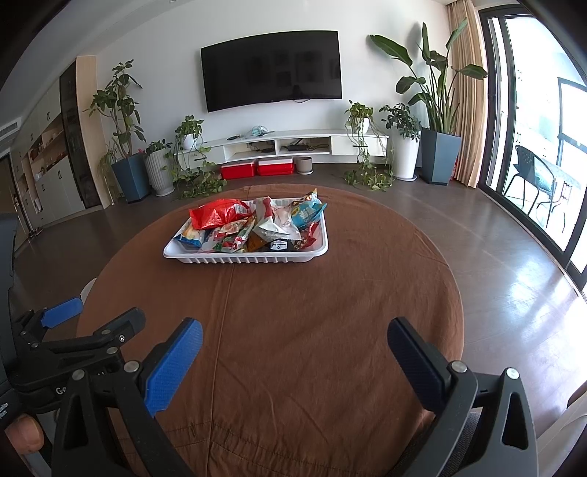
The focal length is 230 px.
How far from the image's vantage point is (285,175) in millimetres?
2123

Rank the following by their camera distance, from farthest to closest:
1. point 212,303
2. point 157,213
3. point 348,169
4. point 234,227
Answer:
point 348,169 > point 157,213 > point 234,227 > point 212,303

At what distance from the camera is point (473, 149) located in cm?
161.8

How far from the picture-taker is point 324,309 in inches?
10.30

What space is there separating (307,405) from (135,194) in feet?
8.960

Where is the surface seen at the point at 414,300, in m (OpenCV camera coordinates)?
(0.155, 0.059, 0.258)

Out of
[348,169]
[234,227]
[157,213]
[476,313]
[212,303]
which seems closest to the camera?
[212,303]

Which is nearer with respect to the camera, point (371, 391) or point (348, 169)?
point (371, 391)

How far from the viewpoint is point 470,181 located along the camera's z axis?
1.821 metres

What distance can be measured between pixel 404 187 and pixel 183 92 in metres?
2.423

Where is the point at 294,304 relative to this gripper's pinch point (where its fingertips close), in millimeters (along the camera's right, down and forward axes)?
(-2, 25, 141)

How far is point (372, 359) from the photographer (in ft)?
0.665

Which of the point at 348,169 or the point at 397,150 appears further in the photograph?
the point at 348,169

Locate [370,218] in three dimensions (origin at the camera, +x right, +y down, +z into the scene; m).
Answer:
(0.151, -0.074, 0.432)

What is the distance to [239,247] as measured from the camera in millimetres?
333

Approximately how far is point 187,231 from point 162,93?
96.28 inches

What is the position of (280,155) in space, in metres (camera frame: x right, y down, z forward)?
(-0.141, -0.921, 1.928)

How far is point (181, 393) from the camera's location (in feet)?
0.577

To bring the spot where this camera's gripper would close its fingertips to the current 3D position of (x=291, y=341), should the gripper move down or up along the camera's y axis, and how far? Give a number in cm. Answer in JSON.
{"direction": "down", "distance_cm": 5.7}

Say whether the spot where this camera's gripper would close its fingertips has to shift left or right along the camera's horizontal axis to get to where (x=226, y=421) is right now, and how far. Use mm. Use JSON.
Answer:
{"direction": "left", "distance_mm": 65}

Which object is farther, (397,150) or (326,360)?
(397,150)

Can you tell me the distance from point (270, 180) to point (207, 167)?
2.207 feet

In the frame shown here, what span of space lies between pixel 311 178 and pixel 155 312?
1946 mm

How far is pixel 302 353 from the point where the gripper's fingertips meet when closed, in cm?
10.9

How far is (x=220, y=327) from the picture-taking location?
24.7 cm

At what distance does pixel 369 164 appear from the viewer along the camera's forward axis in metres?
1.835

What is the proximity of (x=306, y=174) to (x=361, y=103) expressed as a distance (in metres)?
0.941
